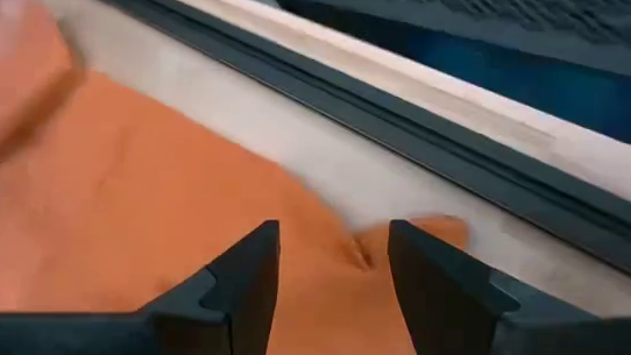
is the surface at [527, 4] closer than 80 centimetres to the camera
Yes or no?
yes
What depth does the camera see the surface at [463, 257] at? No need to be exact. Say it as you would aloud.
eight centimetres
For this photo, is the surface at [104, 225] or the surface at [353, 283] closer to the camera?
the surface at [353, 283]
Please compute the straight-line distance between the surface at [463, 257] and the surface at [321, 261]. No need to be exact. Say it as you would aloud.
nine centimetres
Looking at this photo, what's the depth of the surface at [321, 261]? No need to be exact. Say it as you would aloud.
seventeen centimetres
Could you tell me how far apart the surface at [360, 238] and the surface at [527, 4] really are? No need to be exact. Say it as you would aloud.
thirty-five centimetres
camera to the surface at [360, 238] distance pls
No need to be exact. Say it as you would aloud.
seventeen centimetres
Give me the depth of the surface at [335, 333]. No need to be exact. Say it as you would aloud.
sixteen centimetres
